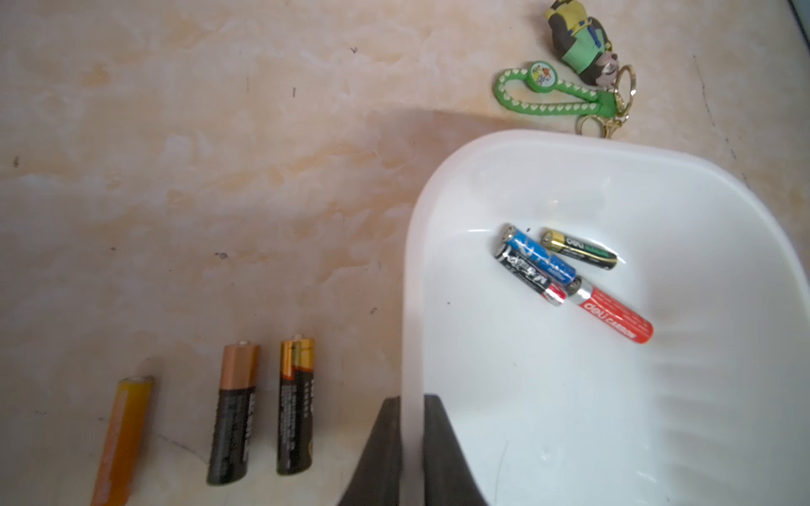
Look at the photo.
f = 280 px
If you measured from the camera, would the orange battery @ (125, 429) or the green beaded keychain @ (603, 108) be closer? the orange battery
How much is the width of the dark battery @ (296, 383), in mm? 13 mm
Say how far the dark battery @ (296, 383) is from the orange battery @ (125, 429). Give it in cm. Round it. 7 cm
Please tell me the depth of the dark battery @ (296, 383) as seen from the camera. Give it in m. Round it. 0.12 m
